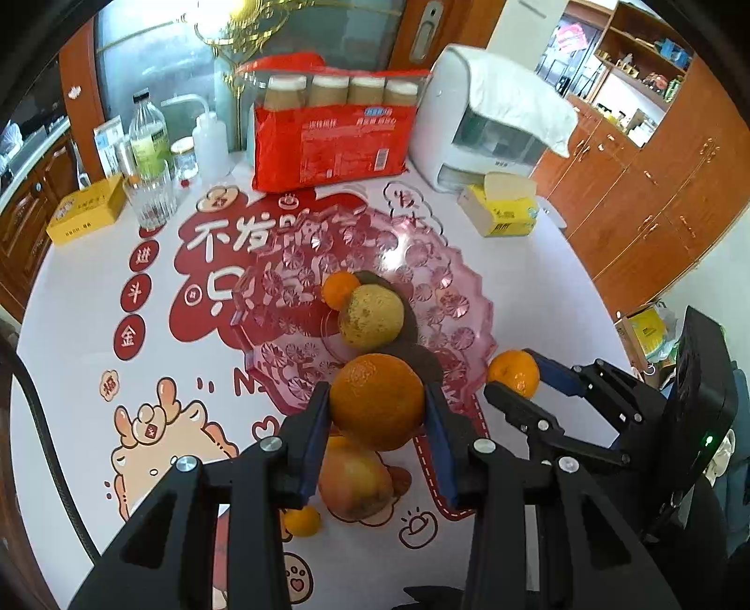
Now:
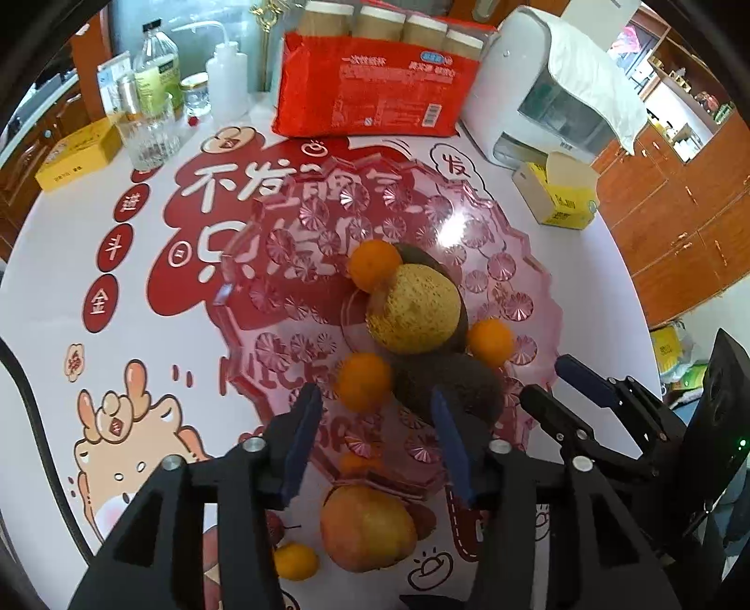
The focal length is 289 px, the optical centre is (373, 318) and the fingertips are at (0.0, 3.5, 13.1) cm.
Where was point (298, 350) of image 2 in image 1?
[292, 354]
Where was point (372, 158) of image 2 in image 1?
[332, 209]
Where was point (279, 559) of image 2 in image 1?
[288, 516]
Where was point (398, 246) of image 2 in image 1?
[358, 274]
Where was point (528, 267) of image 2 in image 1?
[463, 274]
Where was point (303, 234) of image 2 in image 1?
[287, 272]
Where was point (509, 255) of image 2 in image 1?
[447, 268]
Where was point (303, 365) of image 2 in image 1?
[296, 366]
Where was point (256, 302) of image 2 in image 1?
[259, 323]
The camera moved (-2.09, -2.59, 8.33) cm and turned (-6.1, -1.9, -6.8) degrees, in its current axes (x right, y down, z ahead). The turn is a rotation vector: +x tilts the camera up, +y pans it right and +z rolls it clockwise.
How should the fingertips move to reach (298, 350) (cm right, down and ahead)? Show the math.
Same point in image 1: (292, 354)
Lens distortion: small
Corrected for the turn = (292, 354) rotated by (6.1, 1.9, 6.8) degrees = (301, 314)
Shift in y = 314 - 350 = -36 px
Pixels from centre = 314 - 318 = -4 px
Depth = (focal length * move down - pixels from centre * move ahead) / shift = (289 * (-2.59) - (-4) * 8.33) / (-36) = (-748.51 - (-33.32)) / (-36) = -715.19 / (-36) = 19.9 cm
Right of the camera: about -5.3 cm
Down from the camera: about 2.3 cm
Offset = (right, down, depth) - fingertips = (-5.3, 2.3, 19.9) - (0.0, 3.5, 13.1) = (-5.3, -1.2, 6.8) cm
Between the fingers? no
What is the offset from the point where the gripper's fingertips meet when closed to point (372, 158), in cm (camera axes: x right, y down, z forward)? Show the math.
Same point in image 1: (332, 209)
Lens distortion: too large to triangulate
Depth: about 23.6 cm
Right of the camera: about 0.0 cm
Down from the camera: about -14.6 cm
Offset = (right, down, depth) - fingertips = (0.0, -14.6, 23.6) - (0.0, 3.5, 13.1) = (0.0, -18.1, 10.5) cm
Between the fingers? no
